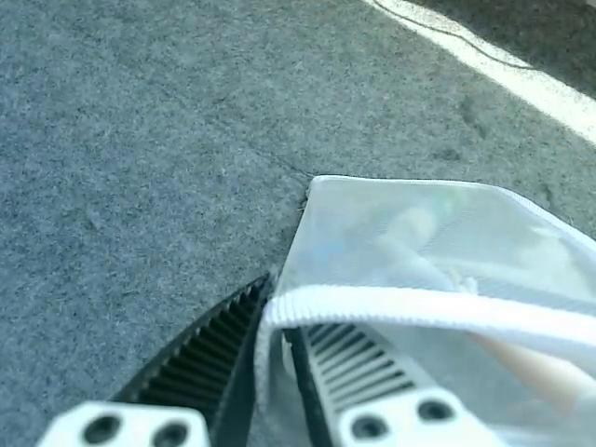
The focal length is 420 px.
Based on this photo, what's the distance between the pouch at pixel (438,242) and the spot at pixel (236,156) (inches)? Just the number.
5.9

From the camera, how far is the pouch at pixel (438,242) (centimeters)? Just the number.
27.5

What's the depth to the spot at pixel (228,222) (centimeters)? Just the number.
28.0

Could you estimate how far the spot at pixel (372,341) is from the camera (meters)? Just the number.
0.093

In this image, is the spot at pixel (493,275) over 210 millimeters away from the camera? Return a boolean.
True

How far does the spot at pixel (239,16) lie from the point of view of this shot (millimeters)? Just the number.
341

